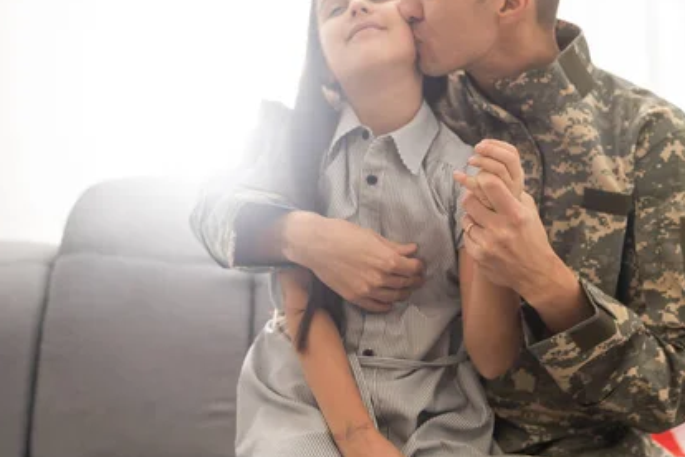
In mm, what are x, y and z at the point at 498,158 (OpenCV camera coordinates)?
(164, -74, 1059)

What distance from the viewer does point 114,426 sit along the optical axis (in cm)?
185

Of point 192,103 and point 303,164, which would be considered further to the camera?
point 192,103

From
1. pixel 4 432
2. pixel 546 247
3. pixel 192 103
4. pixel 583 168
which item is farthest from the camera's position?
pixel 192 103

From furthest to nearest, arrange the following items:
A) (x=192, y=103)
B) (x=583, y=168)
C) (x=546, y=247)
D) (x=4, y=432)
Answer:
(x=192, y=103) → (x=4, y=432) → (x=583, y=168) → (x=546, y=247)

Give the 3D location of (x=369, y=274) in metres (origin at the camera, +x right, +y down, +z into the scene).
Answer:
(0.03, 0.05, 1.22)

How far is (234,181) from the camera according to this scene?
58.7 inches

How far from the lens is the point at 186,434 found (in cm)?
185

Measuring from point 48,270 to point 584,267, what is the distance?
1.17 meters

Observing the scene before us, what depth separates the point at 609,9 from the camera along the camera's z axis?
2.52 metres

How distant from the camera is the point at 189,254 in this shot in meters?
2.02

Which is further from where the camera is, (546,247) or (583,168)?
(583,168)

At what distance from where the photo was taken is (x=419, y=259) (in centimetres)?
128

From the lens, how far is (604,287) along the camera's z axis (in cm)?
129

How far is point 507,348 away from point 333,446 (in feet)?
0.77

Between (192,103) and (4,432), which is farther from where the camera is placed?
(192,103)

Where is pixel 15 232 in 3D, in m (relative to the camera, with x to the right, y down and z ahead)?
(-0.81, 0.01, 2.56)

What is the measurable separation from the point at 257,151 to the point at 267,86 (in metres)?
1.02

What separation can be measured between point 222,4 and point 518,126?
1.35 meters

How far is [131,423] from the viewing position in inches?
73.1

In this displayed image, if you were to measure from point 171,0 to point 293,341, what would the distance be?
4.81 ft

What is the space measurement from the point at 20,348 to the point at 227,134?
77 centimetres

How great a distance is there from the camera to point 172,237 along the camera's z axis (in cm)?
203
